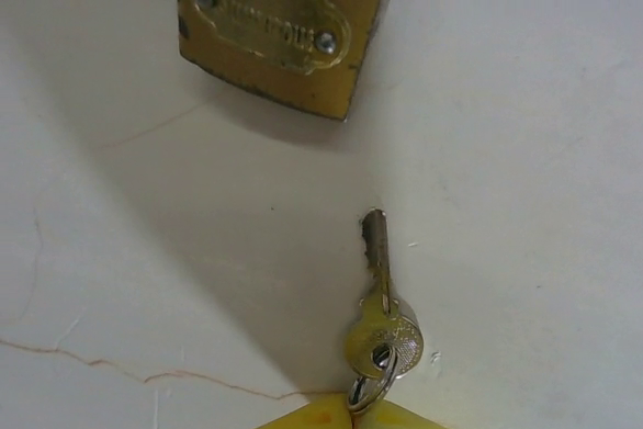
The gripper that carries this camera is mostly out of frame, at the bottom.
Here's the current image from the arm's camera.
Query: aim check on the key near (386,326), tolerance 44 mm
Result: yes
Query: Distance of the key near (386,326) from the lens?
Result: about 84 mm
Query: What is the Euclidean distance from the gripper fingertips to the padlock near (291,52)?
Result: about 72 mm
